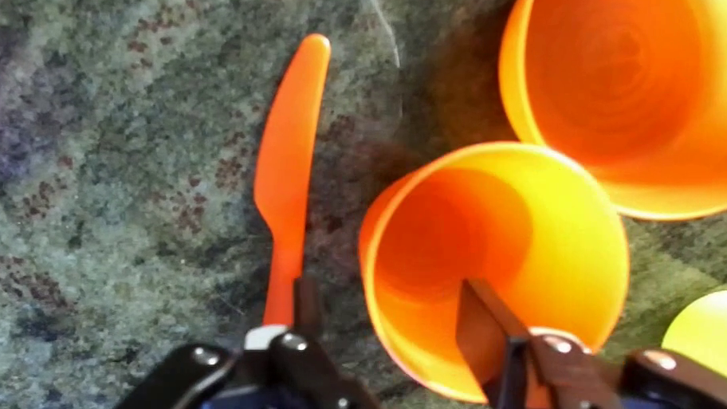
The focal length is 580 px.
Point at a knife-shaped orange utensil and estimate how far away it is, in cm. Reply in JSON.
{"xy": [283, 158], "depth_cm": 24.2}
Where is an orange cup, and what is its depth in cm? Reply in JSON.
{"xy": [499, 215], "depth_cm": 22.5}
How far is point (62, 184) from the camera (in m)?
0.241
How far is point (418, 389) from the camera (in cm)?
27.0
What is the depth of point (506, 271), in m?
0.228
